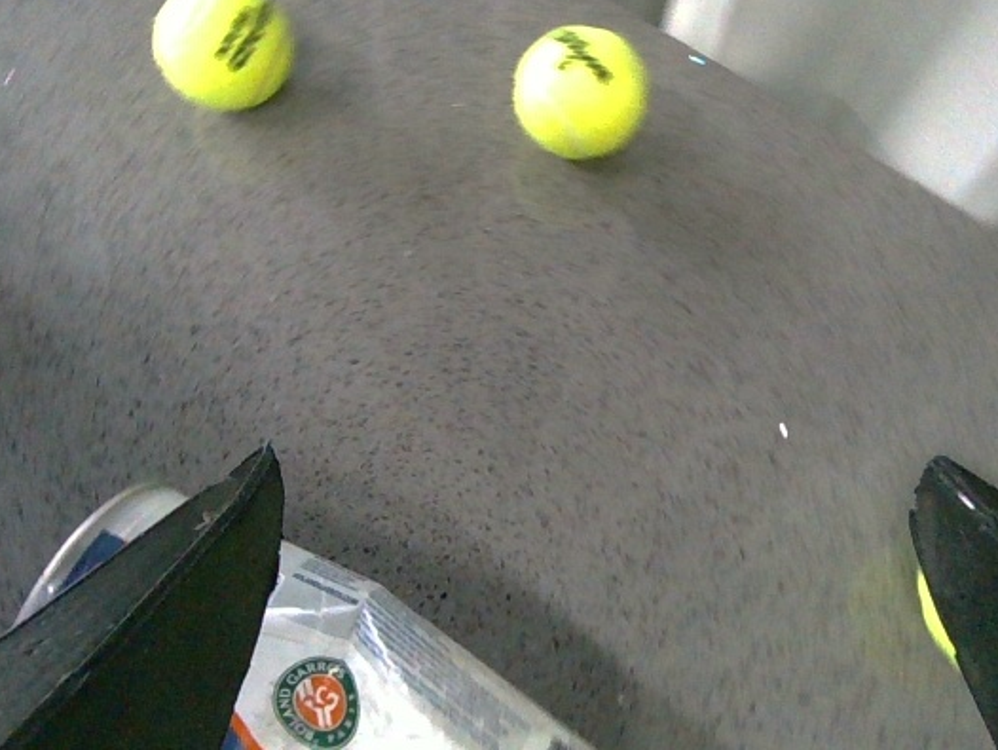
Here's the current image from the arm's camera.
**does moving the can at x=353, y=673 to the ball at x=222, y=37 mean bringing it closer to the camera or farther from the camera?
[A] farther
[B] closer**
[A]

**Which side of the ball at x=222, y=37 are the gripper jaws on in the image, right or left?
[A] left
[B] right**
[B]

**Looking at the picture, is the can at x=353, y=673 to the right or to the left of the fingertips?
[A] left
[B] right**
[A]

